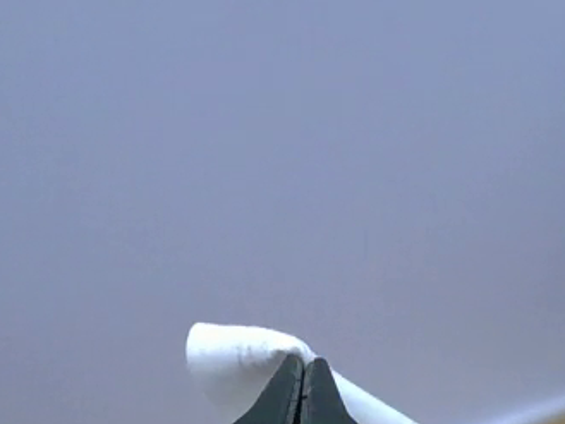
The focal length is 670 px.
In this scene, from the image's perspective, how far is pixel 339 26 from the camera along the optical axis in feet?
2.00

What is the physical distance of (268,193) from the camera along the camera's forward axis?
0.64 meters

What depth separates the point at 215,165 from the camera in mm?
615

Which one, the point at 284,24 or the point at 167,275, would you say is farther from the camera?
the point at 167,275

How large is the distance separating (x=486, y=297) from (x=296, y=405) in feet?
2.38

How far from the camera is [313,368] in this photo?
134mm

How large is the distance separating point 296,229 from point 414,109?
165 millimetres

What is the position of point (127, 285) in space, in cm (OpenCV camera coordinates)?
(-14.2, 6.9, 62.8)

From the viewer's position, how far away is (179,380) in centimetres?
68.3

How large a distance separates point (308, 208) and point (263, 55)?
152 mm

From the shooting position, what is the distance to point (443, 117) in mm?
681

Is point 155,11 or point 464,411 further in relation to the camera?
point 464,411

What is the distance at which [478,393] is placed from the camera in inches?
33.22

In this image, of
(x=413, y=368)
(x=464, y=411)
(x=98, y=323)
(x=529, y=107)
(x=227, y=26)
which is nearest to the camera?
(x=227, y=26)

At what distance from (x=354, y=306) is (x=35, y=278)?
1.063ft

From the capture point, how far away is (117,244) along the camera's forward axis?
61.0 cm

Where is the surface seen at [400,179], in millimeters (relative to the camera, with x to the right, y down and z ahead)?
(122, -32, 689)

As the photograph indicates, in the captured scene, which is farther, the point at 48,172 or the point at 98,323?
the point at 98,323

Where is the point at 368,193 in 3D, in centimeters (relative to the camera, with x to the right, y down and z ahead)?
(8.7, -1.8, 68.1)

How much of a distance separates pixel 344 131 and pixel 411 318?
0.24 metres

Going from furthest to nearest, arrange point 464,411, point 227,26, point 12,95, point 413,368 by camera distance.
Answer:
1. point 464,411
2. point 413,368
3. point 227,26
4. point 12,95

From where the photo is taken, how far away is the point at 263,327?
0.69 metres

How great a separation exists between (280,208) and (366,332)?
7.51 inches
